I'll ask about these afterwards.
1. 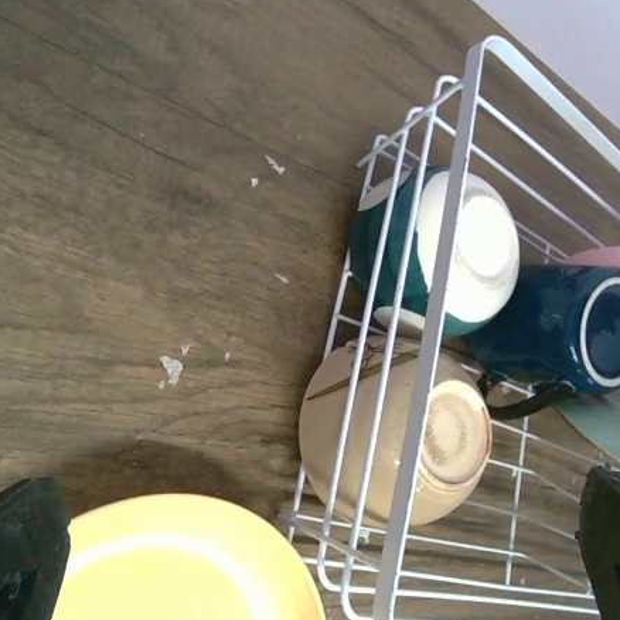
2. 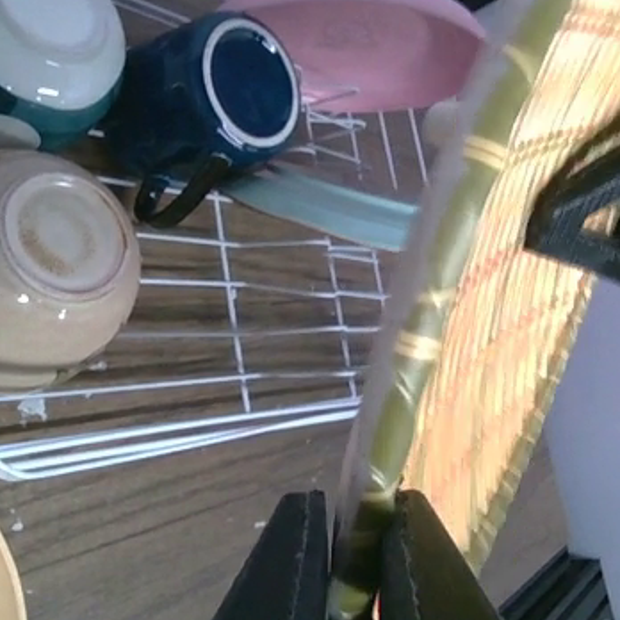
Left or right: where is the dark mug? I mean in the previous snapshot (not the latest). right
